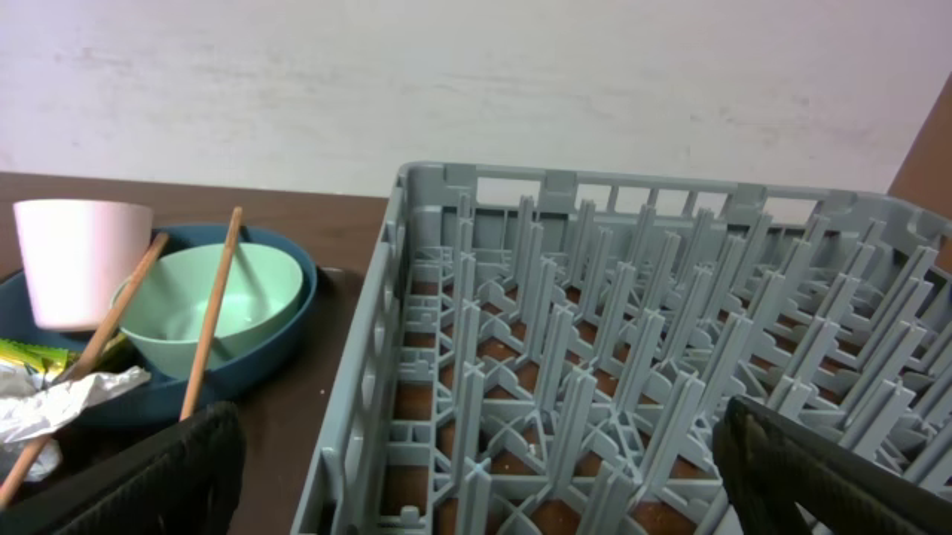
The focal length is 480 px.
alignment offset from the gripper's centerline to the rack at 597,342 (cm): right 9.2 and down 13.1
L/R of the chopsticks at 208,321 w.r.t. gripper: left
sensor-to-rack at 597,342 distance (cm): 36.0
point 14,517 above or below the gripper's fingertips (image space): below
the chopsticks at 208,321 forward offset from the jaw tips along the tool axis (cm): 17.3
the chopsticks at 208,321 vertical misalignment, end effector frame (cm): down 7.8
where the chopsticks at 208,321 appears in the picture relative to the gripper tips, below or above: above
